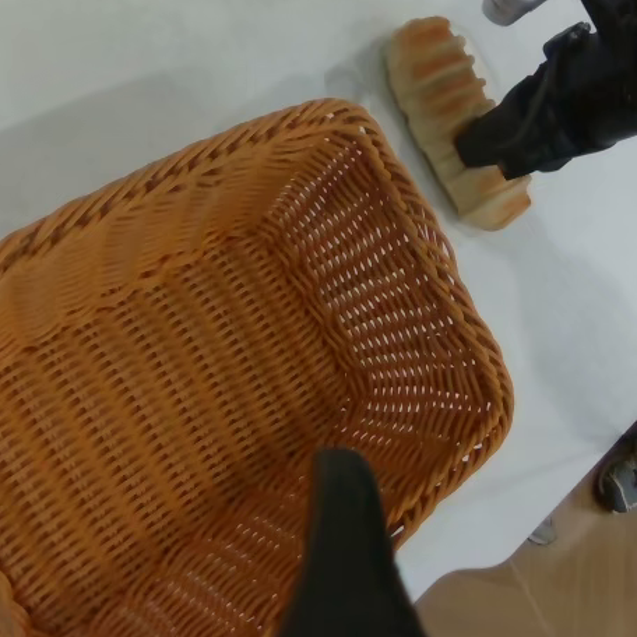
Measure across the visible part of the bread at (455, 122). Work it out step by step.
Real size ≈ 15.2 cm
Endpoints: (409, 23), (503, 227)
Apparent size = √((503 − 409)² + (227 − 23)²) = 225 px
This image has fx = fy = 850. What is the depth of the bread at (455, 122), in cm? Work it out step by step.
Depth = focal length × real size / apparent size = 850 × 15.2 / 225 = 57.4 cm
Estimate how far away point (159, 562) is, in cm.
9.7
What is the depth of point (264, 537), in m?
0.423
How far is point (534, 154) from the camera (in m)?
0.503
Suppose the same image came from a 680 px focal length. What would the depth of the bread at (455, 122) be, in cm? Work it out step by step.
Depth = focal length × real size / apparent size = 680 × 15.2 / 225 = 45.9 cm
